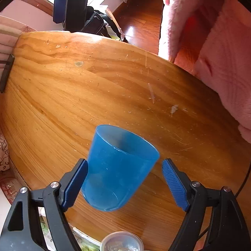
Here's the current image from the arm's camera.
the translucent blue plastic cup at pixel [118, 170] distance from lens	9.7 centimetres.
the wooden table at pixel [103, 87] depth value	15.5 centimetres.
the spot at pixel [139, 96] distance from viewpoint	14.5 centimetres.
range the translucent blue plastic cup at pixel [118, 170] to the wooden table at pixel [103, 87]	11.0 centimetres.
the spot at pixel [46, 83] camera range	18.2 centimetres.
